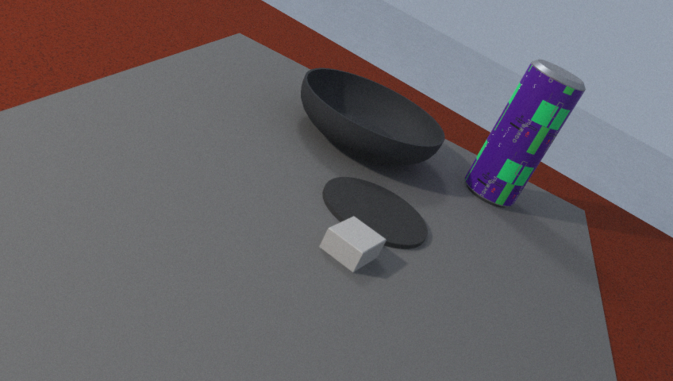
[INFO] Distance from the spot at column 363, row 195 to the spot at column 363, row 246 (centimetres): 10 cm
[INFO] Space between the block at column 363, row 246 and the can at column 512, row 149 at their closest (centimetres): 20 cm
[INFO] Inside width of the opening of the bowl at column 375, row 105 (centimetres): 13 cm
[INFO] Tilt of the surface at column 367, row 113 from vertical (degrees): 54 deg
